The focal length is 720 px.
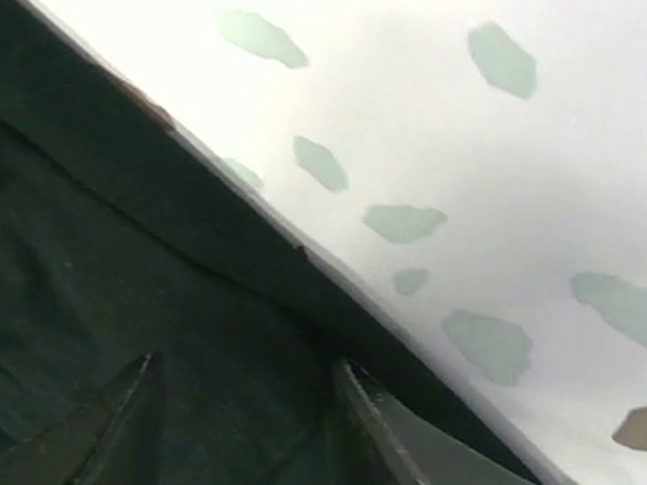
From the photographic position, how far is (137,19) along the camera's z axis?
121 mm

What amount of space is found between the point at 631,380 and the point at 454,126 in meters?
0.055

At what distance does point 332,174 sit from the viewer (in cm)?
12.5

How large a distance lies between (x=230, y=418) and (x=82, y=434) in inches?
2.99

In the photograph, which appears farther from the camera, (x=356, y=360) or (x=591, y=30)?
(x=356, y=360)

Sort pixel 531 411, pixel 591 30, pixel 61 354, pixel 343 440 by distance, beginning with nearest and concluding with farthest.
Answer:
1. pixel 591 30
2. pixel 343 440
3. pixel 531 411
4. pixel 61 354

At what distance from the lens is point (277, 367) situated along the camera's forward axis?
0.155m

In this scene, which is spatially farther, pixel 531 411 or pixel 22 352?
pixel 22 352

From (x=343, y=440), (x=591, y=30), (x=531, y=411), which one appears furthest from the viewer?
(x=531, y=411)

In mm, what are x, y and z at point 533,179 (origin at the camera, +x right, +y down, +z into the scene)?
(31, -9, 111)

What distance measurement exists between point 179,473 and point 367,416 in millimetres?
101

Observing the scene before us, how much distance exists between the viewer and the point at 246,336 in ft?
0.501

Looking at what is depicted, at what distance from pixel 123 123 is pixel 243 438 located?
0.268ft

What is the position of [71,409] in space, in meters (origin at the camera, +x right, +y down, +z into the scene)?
(-0.070, 0.047, 0.193)

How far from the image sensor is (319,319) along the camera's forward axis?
0.482 ft

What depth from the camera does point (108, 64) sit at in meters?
0.130

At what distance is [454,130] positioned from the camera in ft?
0.363

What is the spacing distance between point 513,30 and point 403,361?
71 millimetres

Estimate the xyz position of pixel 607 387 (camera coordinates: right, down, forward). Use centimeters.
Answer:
(5.0, 2.6, 13.0)

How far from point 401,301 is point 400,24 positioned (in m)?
0.053

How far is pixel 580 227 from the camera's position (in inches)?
4.44

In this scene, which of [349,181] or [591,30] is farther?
[349,181]

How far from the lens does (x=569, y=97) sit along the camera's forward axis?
10.1 cm
